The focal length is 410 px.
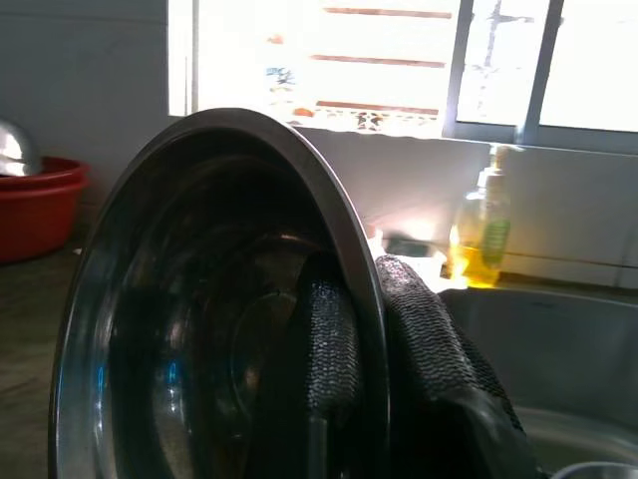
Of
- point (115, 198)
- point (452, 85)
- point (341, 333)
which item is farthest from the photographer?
point (452, 85)

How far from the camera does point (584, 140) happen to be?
62.8cm

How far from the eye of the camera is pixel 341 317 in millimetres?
68

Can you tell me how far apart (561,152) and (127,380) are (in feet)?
2.029

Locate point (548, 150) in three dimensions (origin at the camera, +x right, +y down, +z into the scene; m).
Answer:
(0.327, -0.121, 0.579)

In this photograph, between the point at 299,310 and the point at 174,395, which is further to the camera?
the point at 174,395

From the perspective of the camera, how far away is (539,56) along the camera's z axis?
2.040 ft

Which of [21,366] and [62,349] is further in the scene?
[21,366]

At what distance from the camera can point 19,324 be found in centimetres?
36.3

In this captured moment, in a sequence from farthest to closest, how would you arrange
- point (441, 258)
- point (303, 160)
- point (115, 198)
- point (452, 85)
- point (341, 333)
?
1. point (452, 85)
2. point (441, 258)
3. point (115, 198)
4. point (303, 160)
5. point (341, 333)

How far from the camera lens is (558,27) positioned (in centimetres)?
60.8

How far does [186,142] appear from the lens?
123 mm

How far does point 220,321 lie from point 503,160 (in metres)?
0.545

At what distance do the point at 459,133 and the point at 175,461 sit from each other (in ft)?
2.134

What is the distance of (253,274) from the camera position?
0.510 ft

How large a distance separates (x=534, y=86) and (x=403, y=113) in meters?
0.206

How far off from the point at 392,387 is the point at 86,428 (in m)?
0.139

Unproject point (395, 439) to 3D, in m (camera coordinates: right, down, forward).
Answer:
(0.012, 0.033, 0.064)

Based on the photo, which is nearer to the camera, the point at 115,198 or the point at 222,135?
the point at 222,135

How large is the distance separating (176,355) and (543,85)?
681mm

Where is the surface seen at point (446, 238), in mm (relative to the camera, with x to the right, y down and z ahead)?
(185, 5, 598)

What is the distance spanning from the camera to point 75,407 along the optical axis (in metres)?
0.151

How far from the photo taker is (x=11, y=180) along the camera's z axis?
0.467 metres
